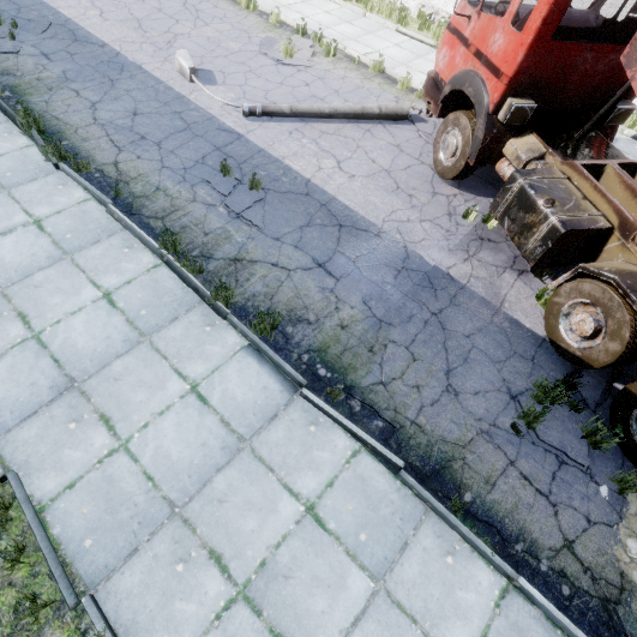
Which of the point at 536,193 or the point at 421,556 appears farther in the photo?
the point at 536,193

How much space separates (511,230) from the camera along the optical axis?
20.9ft

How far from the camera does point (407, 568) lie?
4151 millimetres

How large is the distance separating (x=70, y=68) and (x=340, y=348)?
9.38 m

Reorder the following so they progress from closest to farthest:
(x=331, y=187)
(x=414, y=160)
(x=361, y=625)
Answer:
(x=361, y=625) → (x=331, y=187) → (x=414, y=160)

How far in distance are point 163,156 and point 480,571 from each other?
821 cm

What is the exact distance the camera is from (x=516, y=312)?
6550mm

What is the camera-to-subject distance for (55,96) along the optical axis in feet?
26.0

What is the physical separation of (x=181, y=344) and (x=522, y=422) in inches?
186

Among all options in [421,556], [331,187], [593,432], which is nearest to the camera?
[421,556]

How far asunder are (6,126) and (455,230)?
898cm

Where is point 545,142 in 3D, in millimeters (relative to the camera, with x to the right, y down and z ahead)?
(3788, -2971, 6710)

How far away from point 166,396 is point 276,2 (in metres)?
14.5

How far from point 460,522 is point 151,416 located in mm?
3723

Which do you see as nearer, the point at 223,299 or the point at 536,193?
the point at 223,299

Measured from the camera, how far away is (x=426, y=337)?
19.5ft

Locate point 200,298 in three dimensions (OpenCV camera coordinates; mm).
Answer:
(-1749, -302, 5556)

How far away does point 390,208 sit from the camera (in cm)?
758

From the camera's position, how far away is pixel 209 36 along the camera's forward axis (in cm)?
1076

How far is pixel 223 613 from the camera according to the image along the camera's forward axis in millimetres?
3631

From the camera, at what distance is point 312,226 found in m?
6.92

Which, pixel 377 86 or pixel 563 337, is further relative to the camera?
pixel 377 86

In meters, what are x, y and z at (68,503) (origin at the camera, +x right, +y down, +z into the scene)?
(-2.62, 1.94, 3.87)
